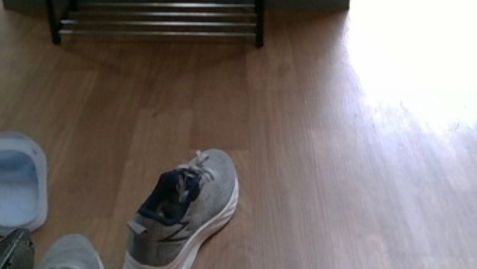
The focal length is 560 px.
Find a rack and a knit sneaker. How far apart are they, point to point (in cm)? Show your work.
Rack: pixel (81, 16), depth ≈ 144.9 cm
Knit sneaker: pixel (193, 201), depth ≈ 71.2 cm
Difference in the image plane ≈ 50.0 cm
Depth difference = 144.9 − 71.2 = 73.7 cm
Distance = √(difference in the image plane² + depth difference²) = √(50.0² + 73.7²) = 89.1 cm
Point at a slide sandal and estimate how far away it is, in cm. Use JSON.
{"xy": [13, 160], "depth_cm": 84.8}
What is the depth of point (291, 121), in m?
1.04
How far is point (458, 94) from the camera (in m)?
1.12
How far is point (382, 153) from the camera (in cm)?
95.3
